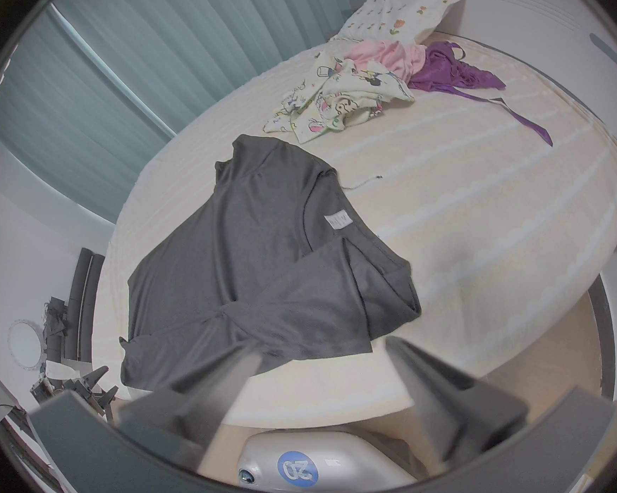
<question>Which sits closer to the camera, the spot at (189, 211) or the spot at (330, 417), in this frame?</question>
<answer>spot at (330, 417)</answer>
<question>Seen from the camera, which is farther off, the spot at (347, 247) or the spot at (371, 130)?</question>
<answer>spot at (371, 130)</answer>
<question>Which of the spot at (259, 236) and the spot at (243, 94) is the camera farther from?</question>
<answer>spot at (243, 94)</answer>
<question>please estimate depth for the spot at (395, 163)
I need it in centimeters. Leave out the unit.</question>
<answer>22.8</answer>
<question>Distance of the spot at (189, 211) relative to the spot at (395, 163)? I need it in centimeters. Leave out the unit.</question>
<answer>43.5</answer>
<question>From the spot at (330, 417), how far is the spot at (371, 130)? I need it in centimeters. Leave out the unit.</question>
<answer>40.5</answer>
